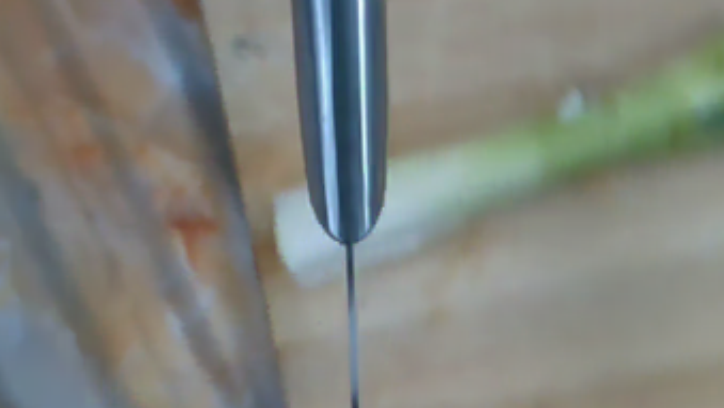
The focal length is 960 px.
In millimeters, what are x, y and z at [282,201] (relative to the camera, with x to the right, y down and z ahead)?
(-29, -1, 359)

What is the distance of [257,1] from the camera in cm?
36.6

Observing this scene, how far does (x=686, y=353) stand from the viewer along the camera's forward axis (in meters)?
0.39

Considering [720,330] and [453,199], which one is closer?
[453,199]

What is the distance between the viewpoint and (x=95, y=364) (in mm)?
383

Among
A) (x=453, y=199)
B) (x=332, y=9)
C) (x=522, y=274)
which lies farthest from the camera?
(x=522, y=274)

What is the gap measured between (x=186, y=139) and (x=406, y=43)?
0.10 meters

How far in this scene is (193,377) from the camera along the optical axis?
387mm

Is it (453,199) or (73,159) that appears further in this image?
(73,159)

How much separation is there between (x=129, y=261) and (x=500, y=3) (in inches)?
7.02

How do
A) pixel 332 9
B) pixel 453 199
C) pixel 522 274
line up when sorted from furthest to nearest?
pixel 522 274, pixel 453 199, pixel 332 9

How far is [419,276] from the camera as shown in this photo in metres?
0.38

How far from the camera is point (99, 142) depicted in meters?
0.38

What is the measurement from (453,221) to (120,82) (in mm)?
142

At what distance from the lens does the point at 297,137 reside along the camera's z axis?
0.37m

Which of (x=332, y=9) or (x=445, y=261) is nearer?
(x=332, y=9)

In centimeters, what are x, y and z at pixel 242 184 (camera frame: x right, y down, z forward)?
(-4.6, -0.7, 37.0)

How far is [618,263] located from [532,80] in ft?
0.26

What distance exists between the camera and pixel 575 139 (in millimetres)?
365

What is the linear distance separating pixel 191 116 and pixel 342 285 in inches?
3.56

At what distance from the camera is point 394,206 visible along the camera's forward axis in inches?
13.91

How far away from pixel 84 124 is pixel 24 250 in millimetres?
55

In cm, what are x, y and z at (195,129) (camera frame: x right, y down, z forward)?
(-6.6, -3.0, 38.4)
